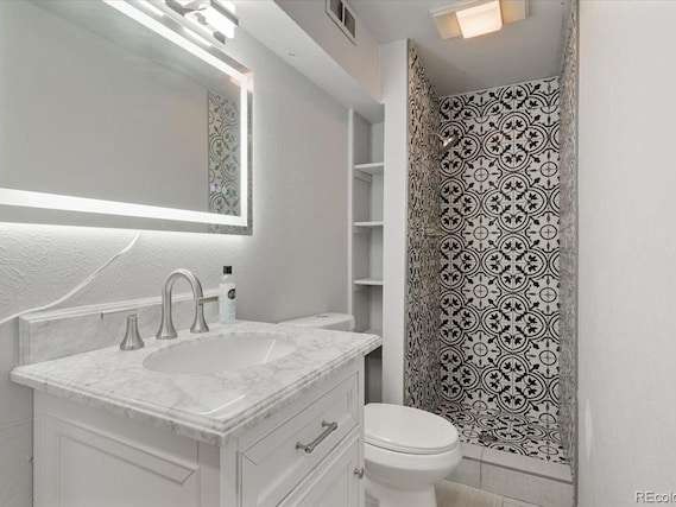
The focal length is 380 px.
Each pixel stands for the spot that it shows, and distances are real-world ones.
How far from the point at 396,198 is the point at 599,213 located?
116 cm

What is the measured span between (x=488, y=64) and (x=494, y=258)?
1.25 metres

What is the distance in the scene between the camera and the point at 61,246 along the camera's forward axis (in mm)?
918

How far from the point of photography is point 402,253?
214 cm

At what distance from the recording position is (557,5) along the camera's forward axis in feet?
5.86

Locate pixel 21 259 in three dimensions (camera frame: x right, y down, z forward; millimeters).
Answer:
(-716, 14, 847)

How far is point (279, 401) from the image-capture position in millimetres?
682

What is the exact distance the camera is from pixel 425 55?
226cm

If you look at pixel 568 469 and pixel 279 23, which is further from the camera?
pixel 568 469

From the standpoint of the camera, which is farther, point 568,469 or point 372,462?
point 568,469

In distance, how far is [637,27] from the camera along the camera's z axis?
740 mm

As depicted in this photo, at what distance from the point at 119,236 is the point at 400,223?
4.82 ft

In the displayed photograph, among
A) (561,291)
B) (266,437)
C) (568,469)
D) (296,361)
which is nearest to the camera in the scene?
(266,437)

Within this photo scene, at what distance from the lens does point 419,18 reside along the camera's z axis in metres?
1.91

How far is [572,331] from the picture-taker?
1692mm

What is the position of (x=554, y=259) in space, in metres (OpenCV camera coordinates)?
(1.41, 0.04, 2.50)

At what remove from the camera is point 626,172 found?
814 mm

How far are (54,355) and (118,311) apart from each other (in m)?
0.17

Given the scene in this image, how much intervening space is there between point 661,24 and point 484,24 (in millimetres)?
1427

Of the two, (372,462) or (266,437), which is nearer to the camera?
(266,437)

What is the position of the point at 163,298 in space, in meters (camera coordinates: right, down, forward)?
(-0.49, 0.13, 1.05)

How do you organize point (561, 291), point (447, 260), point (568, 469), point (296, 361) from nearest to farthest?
point (296, 361)
point (568, 469)
point (561, 291)
point (447, 260)

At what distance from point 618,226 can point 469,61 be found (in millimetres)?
1803
